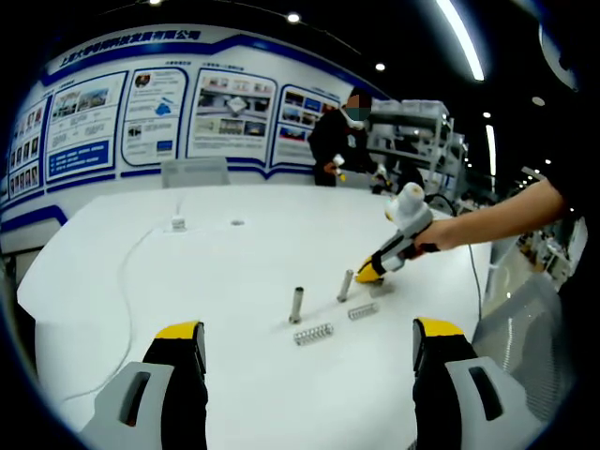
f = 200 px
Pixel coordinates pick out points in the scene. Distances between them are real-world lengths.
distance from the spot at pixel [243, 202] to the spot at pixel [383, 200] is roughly 1.0 m
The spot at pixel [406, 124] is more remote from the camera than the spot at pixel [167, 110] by 1.0 m.
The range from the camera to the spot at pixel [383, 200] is 1.3 m.
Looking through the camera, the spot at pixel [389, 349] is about 0.2 m away.
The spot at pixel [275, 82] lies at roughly 1.9 m from the camera.
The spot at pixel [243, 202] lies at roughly 0.8 m from the camera.
